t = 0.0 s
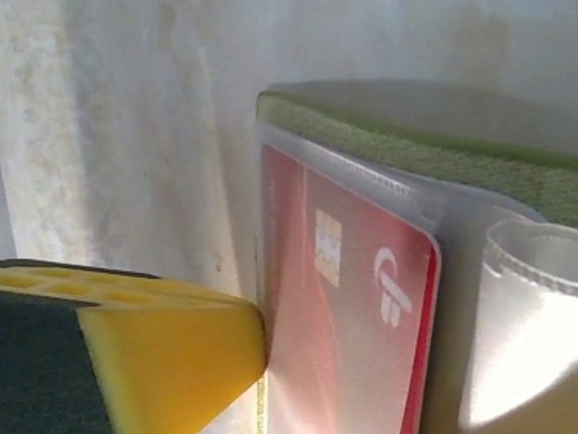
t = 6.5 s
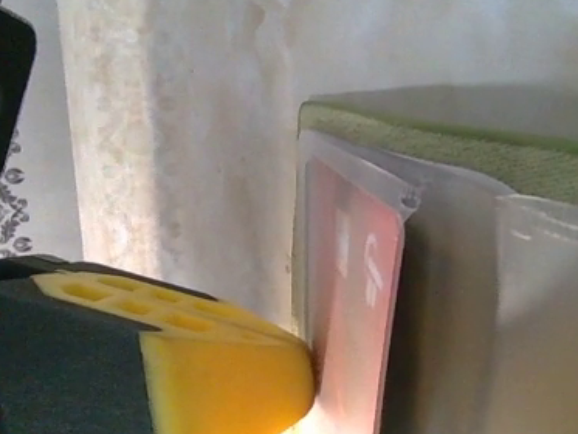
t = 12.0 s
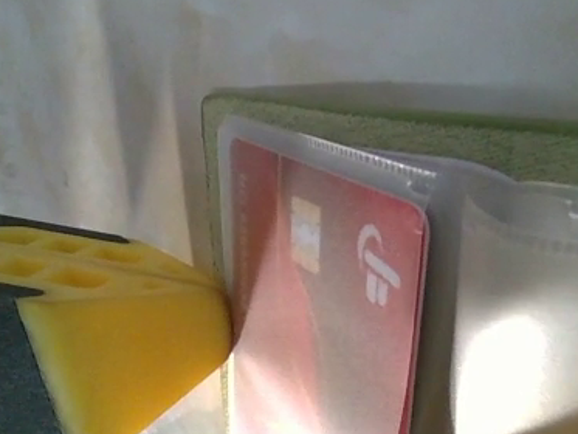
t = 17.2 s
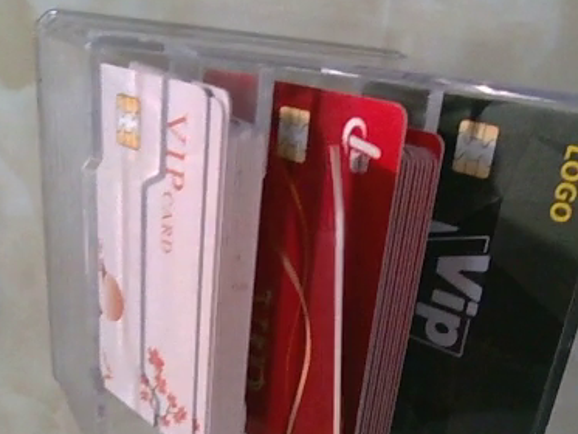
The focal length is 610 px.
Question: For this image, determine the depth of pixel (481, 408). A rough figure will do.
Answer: The camera is 14 cm from pixel (481, 408).

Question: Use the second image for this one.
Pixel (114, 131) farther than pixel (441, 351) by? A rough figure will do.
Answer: 24 cm farther.

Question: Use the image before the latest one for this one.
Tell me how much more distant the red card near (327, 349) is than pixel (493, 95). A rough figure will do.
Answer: The red card near (327, 349) is farther by 3 cm.

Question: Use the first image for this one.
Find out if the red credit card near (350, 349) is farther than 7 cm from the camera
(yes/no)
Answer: yes

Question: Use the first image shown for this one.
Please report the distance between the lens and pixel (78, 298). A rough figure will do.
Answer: It's about 12 cm away.

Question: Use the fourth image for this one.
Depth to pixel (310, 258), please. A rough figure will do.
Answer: The depth is 13 cm.

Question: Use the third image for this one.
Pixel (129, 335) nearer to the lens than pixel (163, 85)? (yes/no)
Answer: yes

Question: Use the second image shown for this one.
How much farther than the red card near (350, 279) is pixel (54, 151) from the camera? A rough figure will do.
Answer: By about 44 cm.

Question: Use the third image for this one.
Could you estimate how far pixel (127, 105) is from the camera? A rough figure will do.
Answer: Around 16 cm.

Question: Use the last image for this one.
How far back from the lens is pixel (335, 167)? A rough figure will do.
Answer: The camera is 12 cm from pixel (335, 167).

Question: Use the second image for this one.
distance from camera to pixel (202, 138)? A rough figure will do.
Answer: Approximately 22 cm.

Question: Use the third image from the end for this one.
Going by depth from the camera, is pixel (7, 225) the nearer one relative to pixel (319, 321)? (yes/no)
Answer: no

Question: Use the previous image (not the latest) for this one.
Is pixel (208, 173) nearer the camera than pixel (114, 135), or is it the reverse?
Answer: Looks like pixel (208, 173).

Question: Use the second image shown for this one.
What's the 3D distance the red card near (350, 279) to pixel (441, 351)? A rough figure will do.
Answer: 2 cm

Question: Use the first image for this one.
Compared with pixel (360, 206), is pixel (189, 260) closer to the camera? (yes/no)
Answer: no

